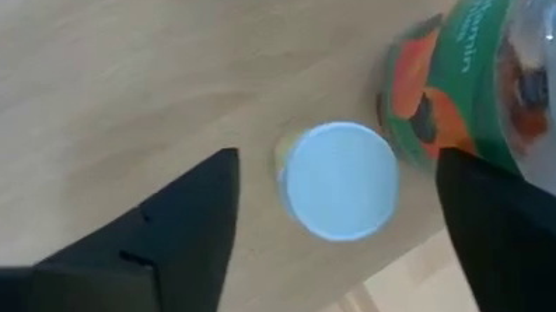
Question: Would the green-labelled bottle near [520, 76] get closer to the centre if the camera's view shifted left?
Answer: no

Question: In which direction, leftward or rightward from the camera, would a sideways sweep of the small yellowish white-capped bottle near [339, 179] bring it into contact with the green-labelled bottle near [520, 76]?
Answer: rightward

